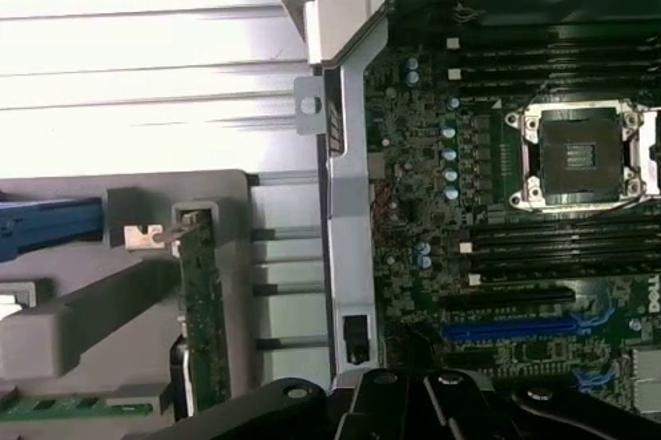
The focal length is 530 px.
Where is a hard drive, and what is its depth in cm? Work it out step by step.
Location: (24, 226)
Opposite edges: (25, 201), (32, 251)
Span in the image = √((32 − 25)² + (251 − 201)²) = 50 px
Actual span ≈ 2.6 cm
Depth = focal length × actual span ÷ span in the image = 530 × 2.6 ÷ 50 = 27.6 cm
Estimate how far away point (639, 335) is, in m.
0.37
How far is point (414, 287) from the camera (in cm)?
36.1
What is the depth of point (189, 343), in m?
0.29
